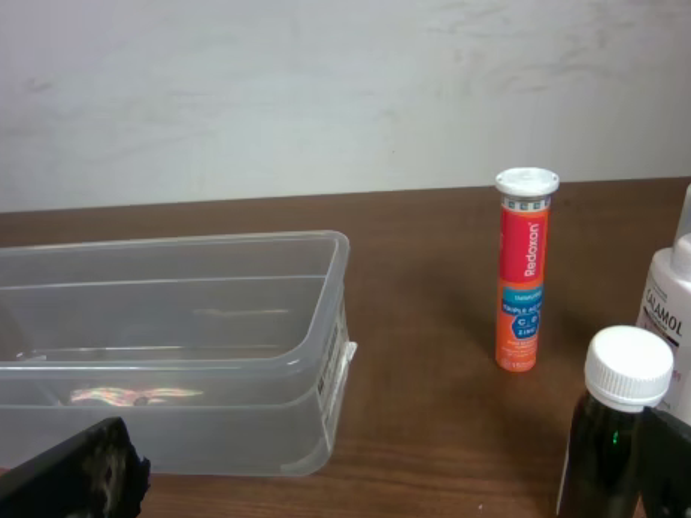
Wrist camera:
> Would the gripper still be short of the container at x=526, y=185 after advancing 30 cm in the direction it points?
No
> Please give the horizontal and the vertical move that line up the jaws with the container at x=526, y=185. In centimeters, please.
8.7 cm to the right; 0.2 cm up
> How far must the jaws travel forward to reach the level of the white ribbed cap at x=629, y=366, in centimeters?
7.9 cm
> L/R offset to the white ribbed cap at x=629, y=366 from the tips, in centimeters?
10.0 cm to the right
